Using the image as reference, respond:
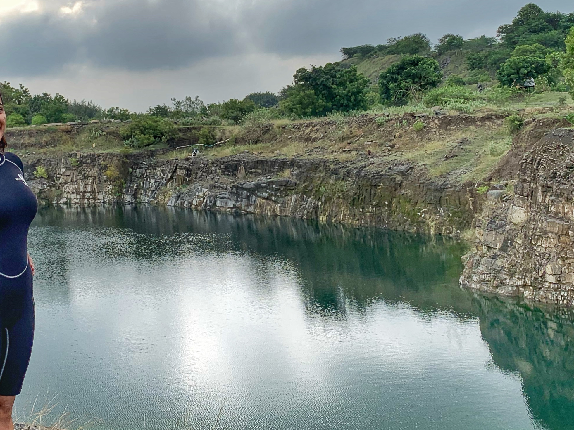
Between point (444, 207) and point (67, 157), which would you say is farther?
point (67, 157)

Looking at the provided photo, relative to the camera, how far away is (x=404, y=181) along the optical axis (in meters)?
32.0

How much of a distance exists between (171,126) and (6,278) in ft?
168

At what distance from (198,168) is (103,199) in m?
9.67

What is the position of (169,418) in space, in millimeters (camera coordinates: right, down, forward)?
(-2162, 3660, 11985)

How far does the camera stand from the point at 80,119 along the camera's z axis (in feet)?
216

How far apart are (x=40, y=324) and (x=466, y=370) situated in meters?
11.6

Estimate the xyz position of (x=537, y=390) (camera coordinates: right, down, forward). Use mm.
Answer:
(5082, 3531, 14072)

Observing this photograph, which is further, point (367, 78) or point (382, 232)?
point (367, 78)

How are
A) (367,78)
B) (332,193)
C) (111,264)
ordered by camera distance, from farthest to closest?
(367,78) > (332,193) > (111,264)

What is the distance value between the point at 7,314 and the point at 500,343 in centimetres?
1536

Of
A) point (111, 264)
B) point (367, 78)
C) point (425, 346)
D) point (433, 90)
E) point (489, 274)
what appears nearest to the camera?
point (425, 346)

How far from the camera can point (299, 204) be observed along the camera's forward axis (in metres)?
38.1

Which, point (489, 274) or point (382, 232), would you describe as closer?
point (489, 274)

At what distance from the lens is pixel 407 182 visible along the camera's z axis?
31835 millimetres

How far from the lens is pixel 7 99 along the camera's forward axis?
6086 cm

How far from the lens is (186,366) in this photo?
14.8 metres

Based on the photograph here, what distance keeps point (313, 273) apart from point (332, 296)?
3.24 meters

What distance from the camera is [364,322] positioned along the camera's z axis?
18.5m

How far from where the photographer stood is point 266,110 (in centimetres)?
5618

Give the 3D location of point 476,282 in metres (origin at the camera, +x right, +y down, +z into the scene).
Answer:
(5.85, 2.01, 20.81)

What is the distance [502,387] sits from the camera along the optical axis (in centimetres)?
1406

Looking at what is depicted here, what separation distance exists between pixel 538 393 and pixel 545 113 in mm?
17834
